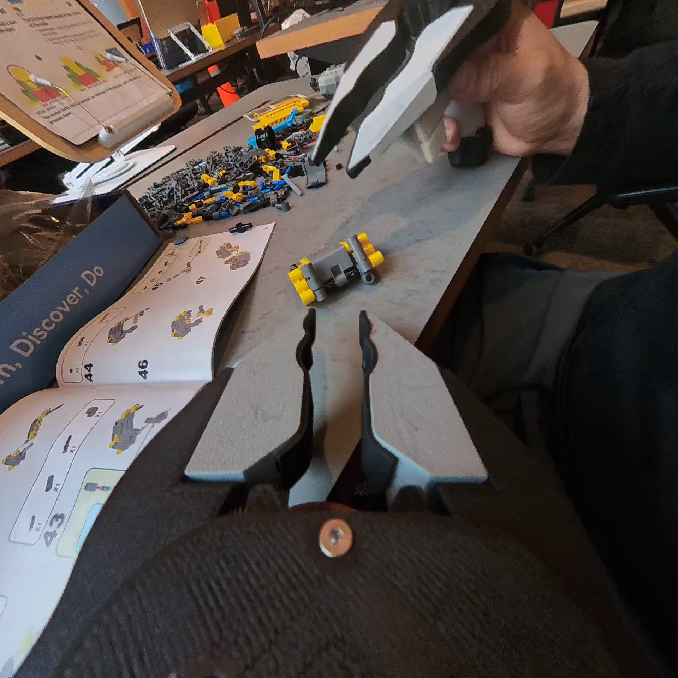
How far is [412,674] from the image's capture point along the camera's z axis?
0.04m

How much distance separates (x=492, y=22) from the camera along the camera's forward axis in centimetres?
15.1

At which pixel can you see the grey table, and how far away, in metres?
[422,220], 0.229 metres

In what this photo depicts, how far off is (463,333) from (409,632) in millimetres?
279

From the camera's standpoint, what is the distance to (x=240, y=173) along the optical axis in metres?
0.39

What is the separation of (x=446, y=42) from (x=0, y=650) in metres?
0.34

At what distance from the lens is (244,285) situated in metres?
0.22

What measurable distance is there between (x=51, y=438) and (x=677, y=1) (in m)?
1.25

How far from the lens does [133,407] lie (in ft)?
0.53

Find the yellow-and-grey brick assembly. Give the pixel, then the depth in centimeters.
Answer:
[332,266], 18.5 centimeters

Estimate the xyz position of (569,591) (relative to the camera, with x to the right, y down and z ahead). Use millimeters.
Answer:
(38, 42, 47)

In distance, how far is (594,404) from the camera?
0.14 m

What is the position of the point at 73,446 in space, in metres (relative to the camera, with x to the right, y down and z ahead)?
(-0.139, 0.056, 0.149)

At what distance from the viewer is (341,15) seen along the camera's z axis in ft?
2.06

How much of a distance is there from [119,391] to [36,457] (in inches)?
1.83

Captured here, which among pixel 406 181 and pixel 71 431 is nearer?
pixel 71 431

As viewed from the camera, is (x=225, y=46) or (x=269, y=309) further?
(x=225, y=46)

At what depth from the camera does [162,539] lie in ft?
0.17

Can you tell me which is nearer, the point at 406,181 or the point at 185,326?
the point at 185,326
